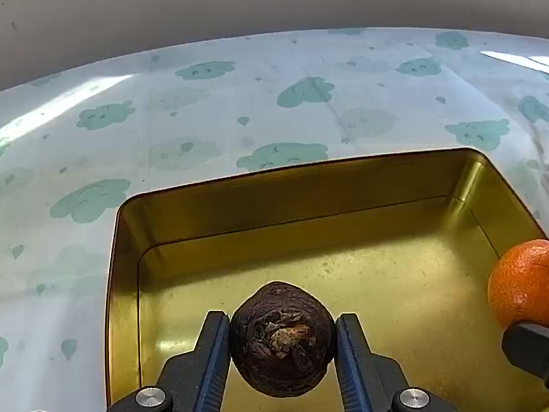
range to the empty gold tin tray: 25 centimeters
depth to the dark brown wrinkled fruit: 11 centimeters
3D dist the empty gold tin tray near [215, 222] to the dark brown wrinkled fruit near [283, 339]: 15 centimeters
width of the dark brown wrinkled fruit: 3 centimeters
